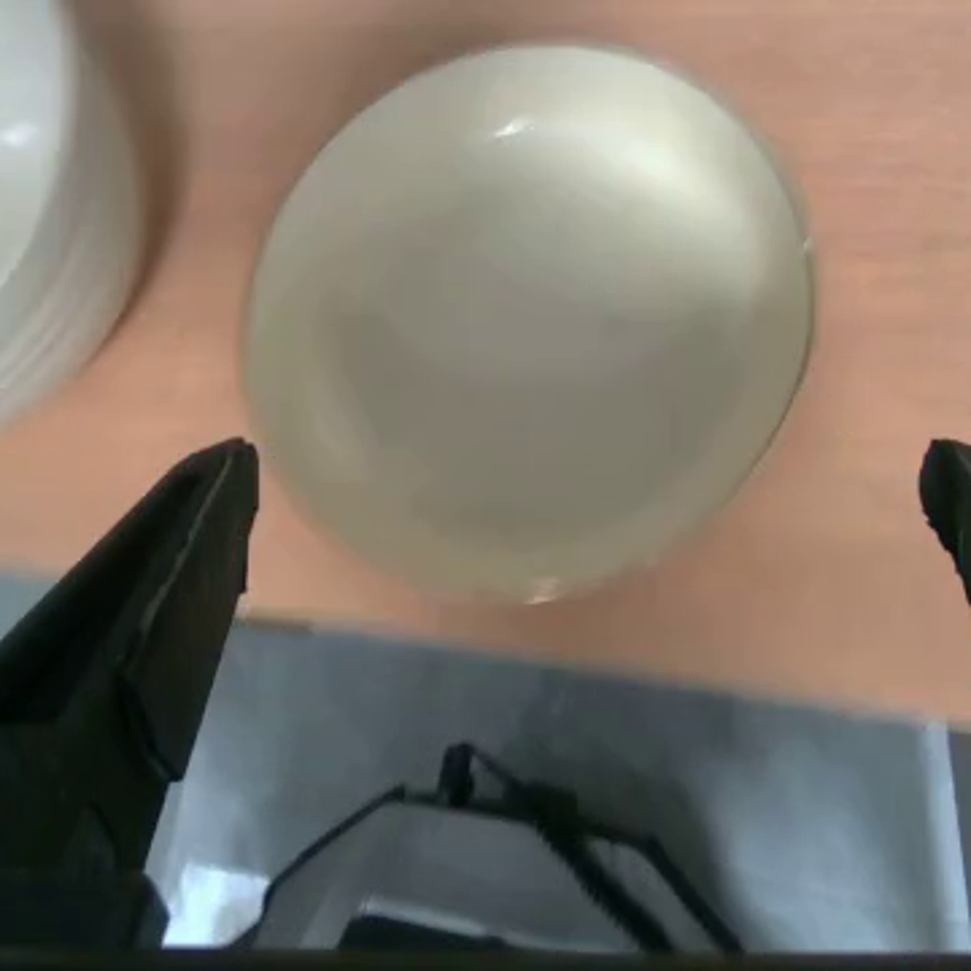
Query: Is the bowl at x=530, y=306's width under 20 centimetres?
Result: Yes.
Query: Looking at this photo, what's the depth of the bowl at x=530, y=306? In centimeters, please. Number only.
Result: 25.2
